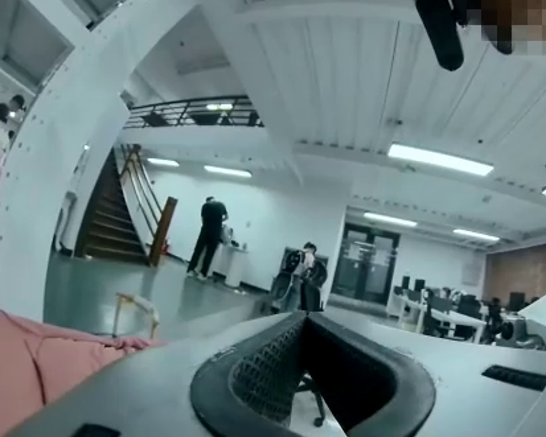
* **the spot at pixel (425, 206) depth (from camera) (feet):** 11.7
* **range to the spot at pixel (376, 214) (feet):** 13.4
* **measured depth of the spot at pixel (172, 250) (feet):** 14.8
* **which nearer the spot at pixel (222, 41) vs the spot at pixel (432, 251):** spot at pixel (222, 41)
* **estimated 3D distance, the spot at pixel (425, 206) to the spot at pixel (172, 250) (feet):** 18.9
